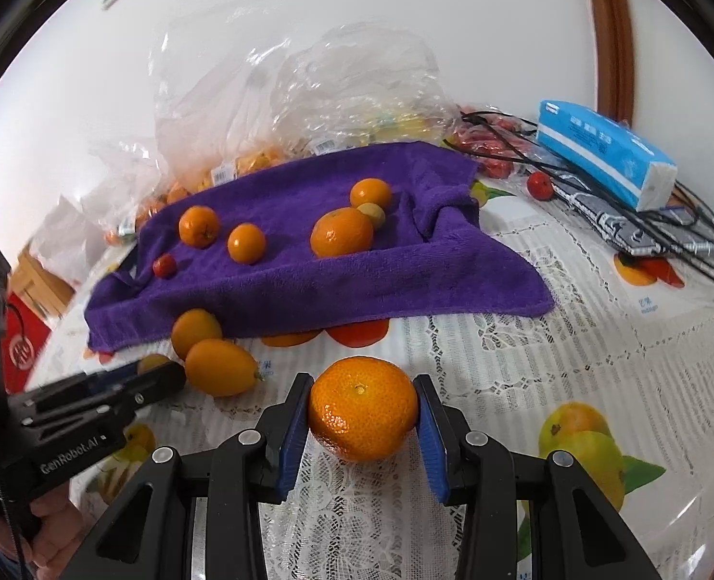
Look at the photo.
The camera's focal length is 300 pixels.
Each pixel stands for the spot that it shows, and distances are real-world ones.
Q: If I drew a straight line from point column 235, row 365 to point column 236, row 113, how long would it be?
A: Around 320 millimeters
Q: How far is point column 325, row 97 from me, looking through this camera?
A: Around 274 millimeters
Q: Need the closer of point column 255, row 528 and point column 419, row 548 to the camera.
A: Point column 255, row 528
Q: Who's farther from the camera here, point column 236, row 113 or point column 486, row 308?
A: Point column 236, row 113
